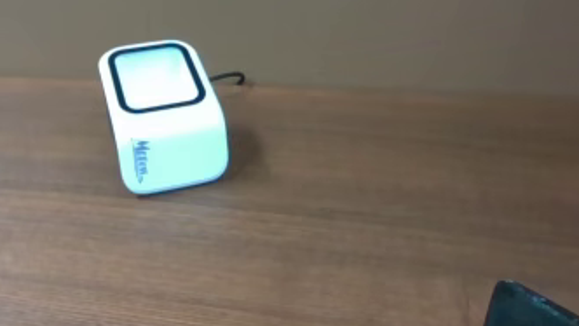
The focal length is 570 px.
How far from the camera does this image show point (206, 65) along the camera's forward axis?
63.0 centimetres

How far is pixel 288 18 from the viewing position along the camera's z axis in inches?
23.32

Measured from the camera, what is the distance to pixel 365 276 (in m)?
0.38

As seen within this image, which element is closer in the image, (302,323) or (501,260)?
(302,323)

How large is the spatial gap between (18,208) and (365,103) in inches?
13.85

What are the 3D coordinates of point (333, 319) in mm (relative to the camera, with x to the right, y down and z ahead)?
(24, 91, 351)

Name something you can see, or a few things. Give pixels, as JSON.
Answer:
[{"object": "thin dark cord", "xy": [239, 75]}]

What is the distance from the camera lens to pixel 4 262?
37.9cm

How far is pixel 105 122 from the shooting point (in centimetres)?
55.6

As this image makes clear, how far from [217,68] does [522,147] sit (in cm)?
31.6

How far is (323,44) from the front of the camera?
60.5 centimetres

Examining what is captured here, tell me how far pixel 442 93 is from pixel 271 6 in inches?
8.02

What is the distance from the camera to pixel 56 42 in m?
0.63

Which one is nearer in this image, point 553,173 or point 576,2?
point 553,173

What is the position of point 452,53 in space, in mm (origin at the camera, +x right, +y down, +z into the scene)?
(165, -114, 598)

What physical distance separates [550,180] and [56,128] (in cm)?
44.7

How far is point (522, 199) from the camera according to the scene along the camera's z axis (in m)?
0.46

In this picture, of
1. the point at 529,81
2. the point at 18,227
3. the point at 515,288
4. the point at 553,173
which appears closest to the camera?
the point at 515,288
